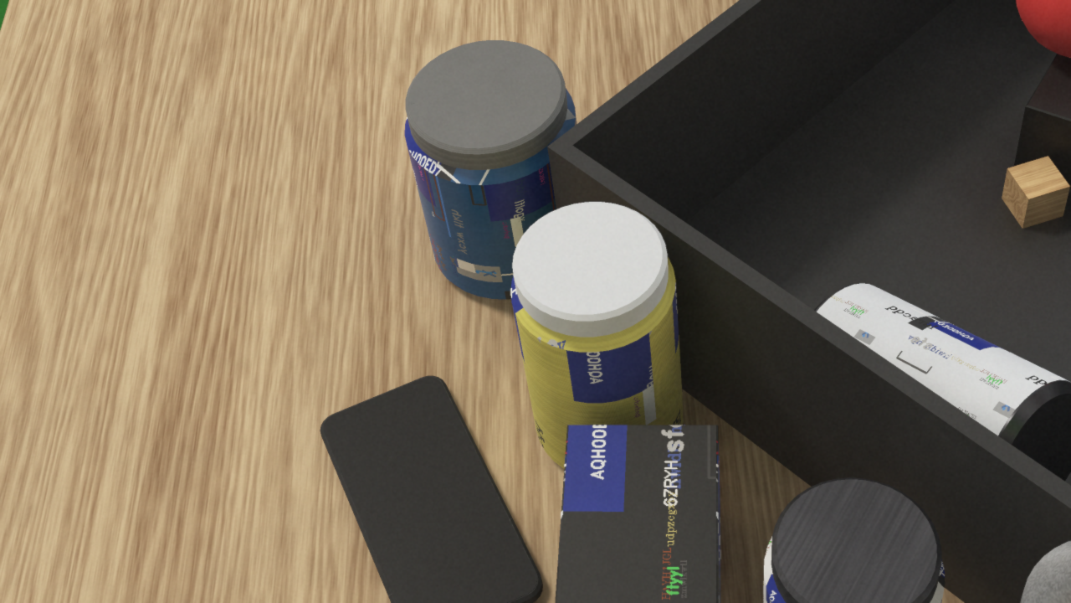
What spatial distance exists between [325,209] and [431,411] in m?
0.17

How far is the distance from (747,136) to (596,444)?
0.24m

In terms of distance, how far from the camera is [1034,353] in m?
0.77

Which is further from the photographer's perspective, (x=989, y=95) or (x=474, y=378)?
(x=989, y=95)

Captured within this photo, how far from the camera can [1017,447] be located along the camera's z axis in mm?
651

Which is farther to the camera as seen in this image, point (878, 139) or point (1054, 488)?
point (878, 139)

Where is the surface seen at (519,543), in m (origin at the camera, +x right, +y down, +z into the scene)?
(-0.008, 0.113, 0.733)

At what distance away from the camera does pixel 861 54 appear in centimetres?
89.1

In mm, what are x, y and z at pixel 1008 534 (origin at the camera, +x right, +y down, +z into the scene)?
(192, 95, 635)

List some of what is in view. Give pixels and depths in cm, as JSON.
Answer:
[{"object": "phone", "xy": [427, 500], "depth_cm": 75.3}, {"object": "jar", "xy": [484, 155], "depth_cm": 74.7}]

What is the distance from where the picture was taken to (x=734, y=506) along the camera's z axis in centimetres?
74.3

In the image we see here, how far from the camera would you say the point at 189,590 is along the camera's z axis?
746mm

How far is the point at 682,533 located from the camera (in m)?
0.65

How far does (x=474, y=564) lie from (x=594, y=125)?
0.702ft

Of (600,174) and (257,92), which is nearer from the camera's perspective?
(600,174)

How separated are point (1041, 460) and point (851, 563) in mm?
116

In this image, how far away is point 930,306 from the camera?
0.80 m

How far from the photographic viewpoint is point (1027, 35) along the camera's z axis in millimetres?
912
